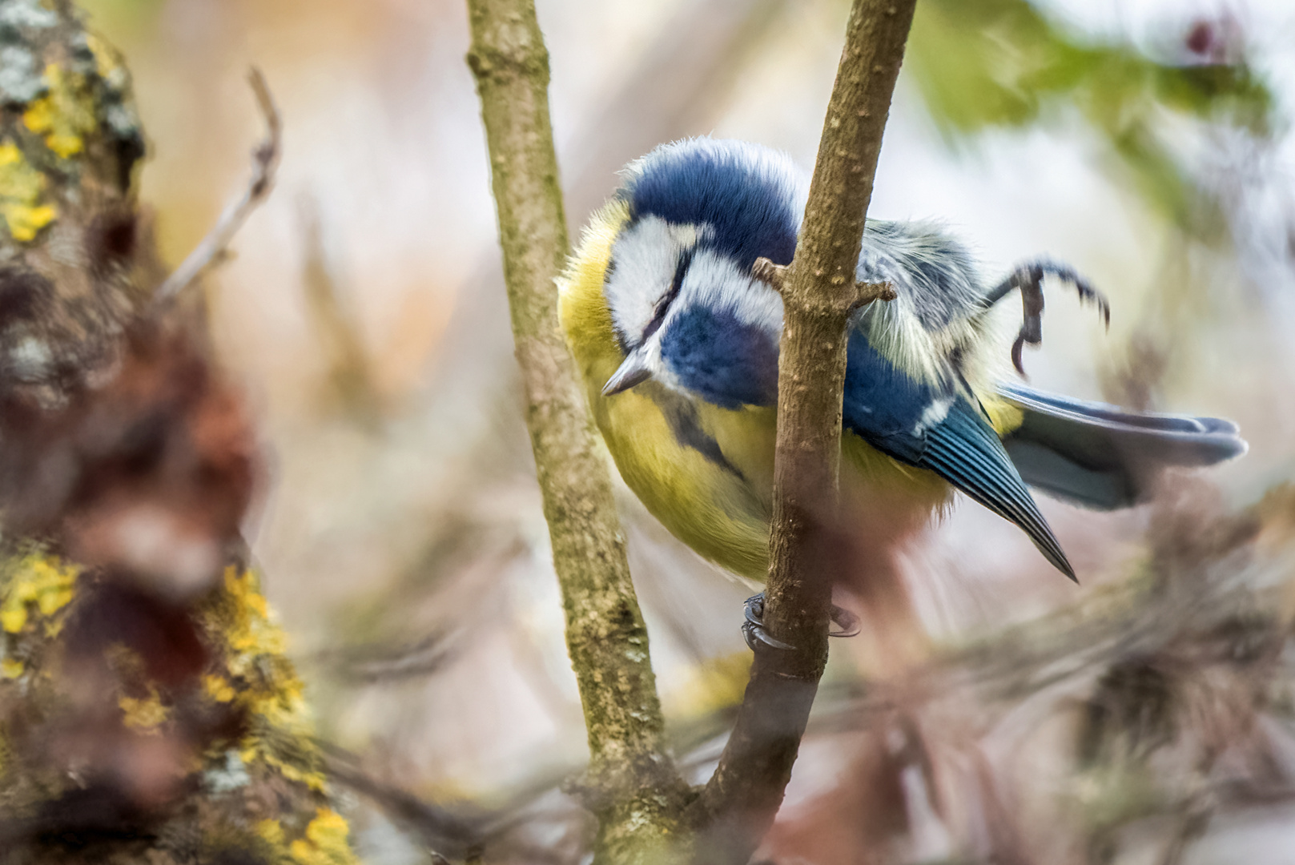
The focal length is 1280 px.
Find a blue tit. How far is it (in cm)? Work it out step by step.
Location: (896, 392)
Endpoints: (560, 283), (1238, 453)
Size in pixels = √((1238 − 560)² + (453 − 283)²) = 699 px
Real size ≈ 10.7 cm
Depth = focal length × real size / size in pixels = 1280 × 10.7 / 699 = 19.6 cm
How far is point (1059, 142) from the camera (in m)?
0.213
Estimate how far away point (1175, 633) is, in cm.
17.6
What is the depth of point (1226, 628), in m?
0.183
